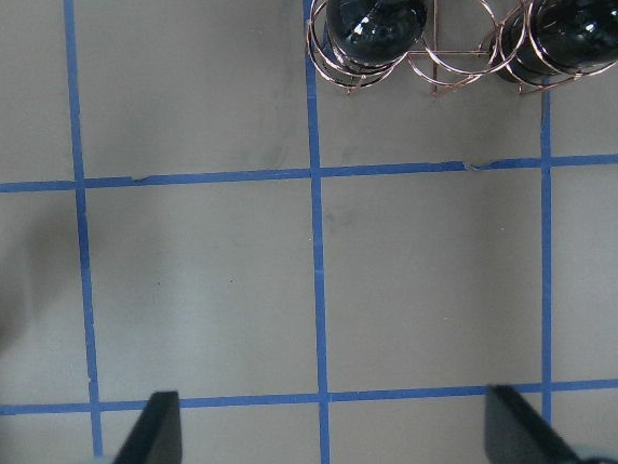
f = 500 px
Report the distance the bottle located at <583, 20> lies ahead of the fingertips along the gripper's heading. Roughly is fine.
About 200 mm along the axis.
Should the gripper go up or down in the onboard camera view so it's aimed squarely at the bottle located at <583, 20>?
I'd say up.
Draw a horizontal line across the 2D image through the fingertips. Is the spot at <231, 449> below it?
Yes.
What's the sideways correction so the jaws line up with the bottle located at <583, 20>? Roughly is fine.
Maybe 189 mm to the right.
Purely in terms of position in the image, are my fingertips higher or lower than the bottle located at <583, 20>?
The fingertips are lower in the image.
